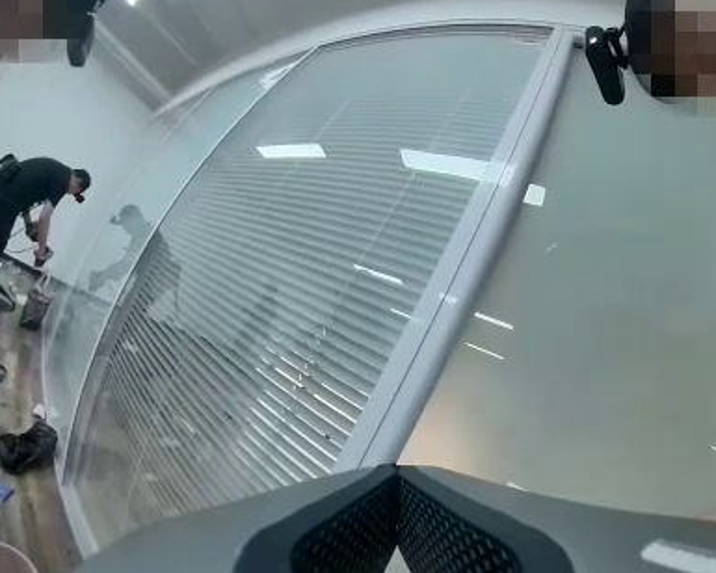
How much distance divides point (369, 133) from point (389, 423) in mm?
670

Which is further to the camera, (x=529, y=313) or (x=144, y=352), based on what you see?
(x=144, y=352)

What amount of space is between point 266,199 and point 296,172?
10.6 cm

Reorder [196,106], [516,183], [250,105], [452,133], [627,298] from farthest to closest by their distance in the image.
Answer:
[196,106], [250,105], [452,133], [516,183], [627,298]

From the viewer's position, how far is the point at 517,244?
40.6cm

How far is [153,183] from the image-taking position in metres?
1.360

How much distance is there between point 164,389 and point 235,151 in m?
0.836

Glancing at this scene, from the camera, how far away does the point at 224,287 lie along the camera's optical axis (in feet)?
2.142

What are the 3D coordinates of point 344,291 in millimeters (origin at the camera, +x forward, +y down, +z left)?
(493, 8, 23)

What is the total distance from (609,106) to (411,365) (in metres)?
0.742

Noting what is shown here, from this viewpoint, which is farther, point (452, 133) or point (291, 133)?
point (291, 133)

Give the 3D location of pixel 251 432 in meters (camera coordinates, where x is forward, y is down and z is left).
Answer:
(0.450, 0.255, 0.197)

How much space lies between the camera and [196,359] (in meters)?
0.594

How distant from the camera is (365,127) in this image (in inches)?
27.83

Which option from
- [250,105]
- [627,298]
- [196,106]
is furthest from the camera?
[196,106]

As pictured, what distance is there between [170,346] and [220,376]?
0.242 metres

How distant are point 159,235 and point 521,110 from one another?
120.8 centimetres

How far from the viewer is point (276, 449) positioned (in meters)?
0.415

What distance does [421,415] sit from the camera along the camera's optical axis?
0.353 meters

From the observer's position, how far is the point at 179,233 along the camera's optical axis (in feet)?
2.954

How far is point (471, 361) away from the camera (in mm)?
358

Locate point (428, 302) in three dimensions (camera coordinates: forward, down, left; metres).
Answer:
(0.405, 0.022, -0.104)

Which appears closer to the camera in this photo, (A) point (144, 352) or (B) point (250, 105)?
(A) point (144, 352)
